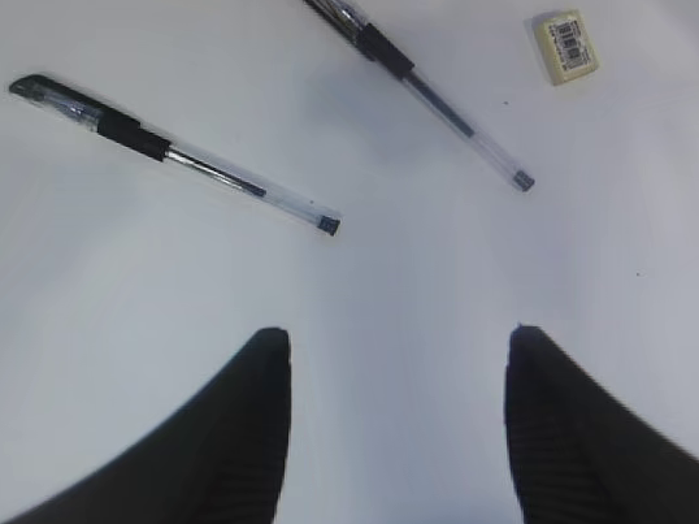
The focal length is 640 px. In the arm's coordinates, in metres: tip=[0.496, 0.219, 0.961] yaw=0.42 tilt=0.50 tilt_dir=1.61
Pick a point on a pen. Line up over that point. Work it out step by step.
Pen: pixel (44, 92)
Going straight down, the gripper lands at: (317, 307)
Gap right in the picture ≈ -0.118 m
Gap up in the picture ≈ 0.092 m
Picture right, in the arm's axes = (cos(yaw), sin(yaw)) = (cos(0.42), sin(0.42)) = (0.913, 0.408)
Picture up, in the arm's axes = (-sin(yaw), cos(yaw)) = (-0.408, 0.913)
Move = gap right * picture right + gap up * picture up = -0.118 * (0.913, 0.408) + 0.092 * (-0.408, 0.913) = (-0.145, 0.036) m
New position = tip + move = (0.496, 0.219) + (-0.145, 0.036) = (0.351, 0.255) m
Distance to move = sqrt((-0.145)^2 + 0.036^2) = 0.149 m
Already lined up (within 0.02 m)? 0.149 >= 0.02, so no
